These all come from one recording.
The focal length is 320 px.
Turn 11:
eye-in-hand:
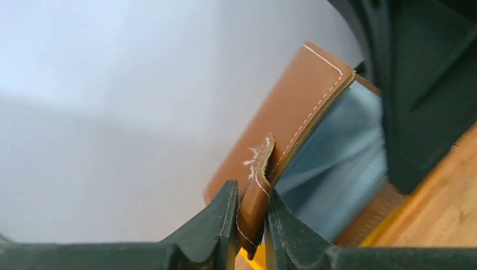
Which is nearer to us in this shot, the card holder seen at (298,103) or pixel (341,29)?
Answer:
The card holder seen at (298,103)
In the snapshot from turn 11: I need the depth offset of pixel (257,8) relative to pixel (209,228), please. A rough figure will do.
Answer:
712 mm
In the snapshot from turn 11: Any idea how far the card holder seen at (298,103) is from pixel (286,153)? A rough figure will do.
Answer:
22 mm
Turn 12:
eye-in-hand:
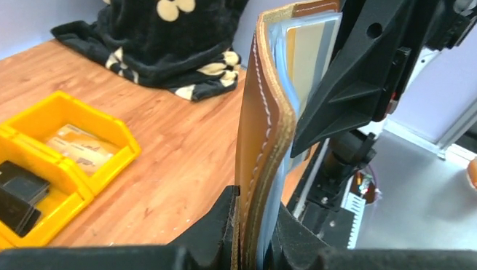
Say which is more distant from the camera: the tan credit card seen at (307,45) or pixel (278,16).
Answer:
The tan credit card seen at (307,45)
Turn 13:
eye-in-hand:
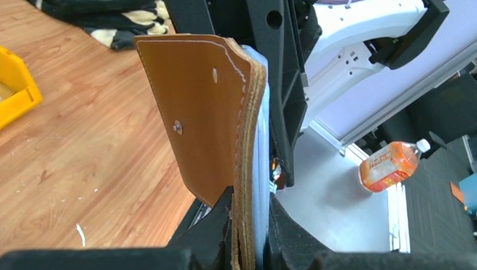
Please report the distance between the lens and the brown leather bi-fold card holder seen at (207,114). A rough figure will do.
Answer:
141 mm
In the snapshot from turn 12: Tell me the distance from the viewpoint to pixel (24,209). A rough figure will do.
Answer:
465 mm
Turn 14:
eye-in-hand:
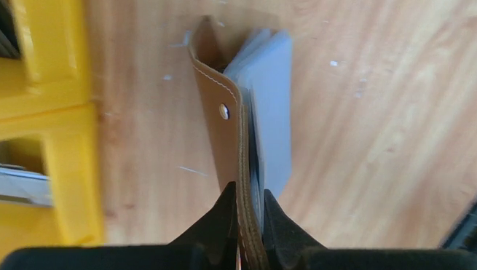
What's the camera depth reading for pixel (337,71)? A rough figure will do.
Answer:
190 mm
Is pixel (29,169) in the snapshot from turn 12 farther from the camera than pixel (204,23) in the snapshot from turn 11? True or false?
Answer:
False
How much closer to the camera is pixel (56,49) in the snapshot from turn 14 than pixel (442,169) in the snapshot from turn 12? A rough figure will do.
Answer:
620 mm
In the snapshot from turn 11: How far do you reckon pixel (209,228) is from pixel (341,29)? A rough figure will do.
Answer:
926 mm
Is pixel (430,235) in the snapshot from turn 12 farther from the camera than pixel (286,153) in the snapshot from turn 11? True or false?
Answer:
True
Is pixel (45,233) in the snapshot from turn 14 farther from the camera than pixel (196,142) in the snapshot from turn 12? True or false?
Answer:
False
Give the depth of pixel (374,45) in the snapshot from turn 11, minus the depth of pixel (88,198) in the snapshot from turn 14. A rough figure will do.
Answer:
-56 mm
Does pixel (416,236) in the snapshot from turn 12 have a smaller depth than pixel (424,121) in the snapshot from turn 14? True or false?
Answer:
False
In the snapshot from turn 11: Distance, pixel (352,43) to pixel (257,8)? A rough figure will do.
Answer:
313 mm
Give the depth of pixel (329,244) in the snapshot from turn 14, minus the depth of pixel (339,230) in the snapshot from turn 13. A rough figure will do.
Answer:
-479 mm
